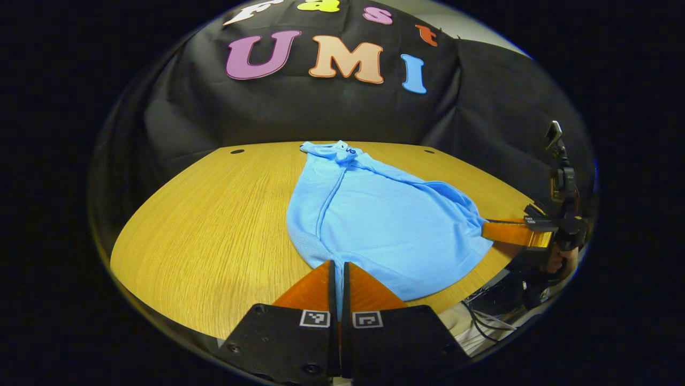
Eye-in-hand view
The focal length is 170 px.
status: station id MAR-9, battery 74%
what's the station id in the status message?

the station id is MAR-9.

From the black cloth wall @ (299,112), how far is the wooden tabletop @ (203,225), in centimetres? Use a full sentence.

The distance of the black cloth wall @ (299,112) from the wooden tabletop @ (203,225) is about 61.8 centimeters.

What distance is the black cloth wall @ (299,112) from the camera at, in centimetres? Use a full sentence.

Measured from the camera, the black cloth wall @ (299,112) is 61.0 centimeters away.

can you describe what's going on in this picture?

a light blue garment is lying on a wooden table, with one gripper at the bottom of the view and another holding its right side. behind the table there's a black cloth backdrop with colourful letters on it. the whole view is round, like it's through a fisheye lens.

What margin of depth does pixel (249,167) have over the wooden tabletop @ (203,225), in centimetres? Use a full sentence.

The extra depth of pixel (249,167) over the wooden tabletop @ (203,225) is 20.3 centimeters.

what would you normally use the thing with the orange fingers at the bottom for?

it's a gripper, used for grasping and moving things.

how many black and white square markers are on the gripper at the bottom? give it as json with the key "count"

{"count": 2}

